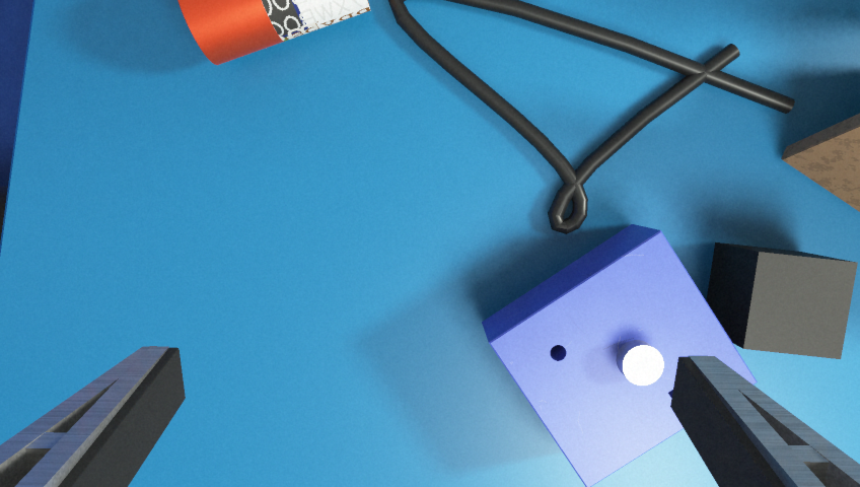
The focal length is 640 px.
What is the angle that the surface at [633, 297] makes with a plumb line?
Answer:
90 degrees
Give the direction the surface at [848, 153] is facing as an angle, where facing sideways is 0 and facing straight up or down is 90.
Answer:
19 degrees
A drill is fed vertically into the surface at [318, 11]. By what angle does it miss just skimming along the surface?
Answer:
32 degrees
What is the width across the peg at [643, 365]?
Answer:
1.4 centimeters
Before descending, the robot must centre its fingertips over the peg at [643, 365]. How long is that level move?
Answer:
7.9 centimeters
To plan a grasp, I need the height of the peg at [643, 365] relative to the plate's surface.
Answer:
0.8 centimeters
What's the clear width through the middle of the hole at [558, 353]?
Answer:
0.6 centimeters
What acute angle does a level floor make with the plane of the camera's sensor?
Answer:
6 degrees
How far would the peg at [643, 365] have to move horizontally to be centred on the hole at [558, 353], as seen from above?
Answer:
2.8 centimeters
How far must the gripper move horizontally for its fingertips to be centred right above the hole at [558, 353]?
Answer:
5.4 centimeters
